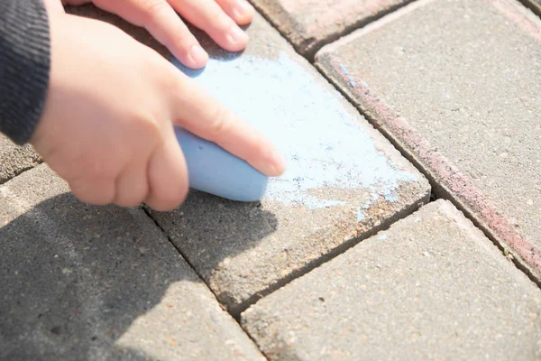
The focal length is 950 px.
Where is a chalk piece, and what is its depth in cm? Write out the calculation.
Position in the image: (220, 170)
Edge pixels: (175, 133), (262, 196)
Apparent span = √((262 - 175)² + (196 - 133)²) = 107 px
Actual span ≈ 4.2 cm
Distance from the camera = focal length · actual span / apparent span = 950 · 4.2 / 107 = 37.3 cm
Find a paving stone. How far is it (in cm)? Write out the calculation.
Position in the image: (311, 186)
Edge pixels: (235, 313), (316, 72)
Apparent span = √((316 - 235)² + (313 - 72)²) = 254 px
Actual span ≈ 10.5 cm
Distance from the camera = focal length · actual span / apparent span = 950 · 10.5 / 254 = 39.3 cm
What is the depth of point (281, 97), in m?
0.42
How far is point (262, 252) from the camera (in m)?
0.38
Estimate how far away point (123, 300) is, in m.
0.36
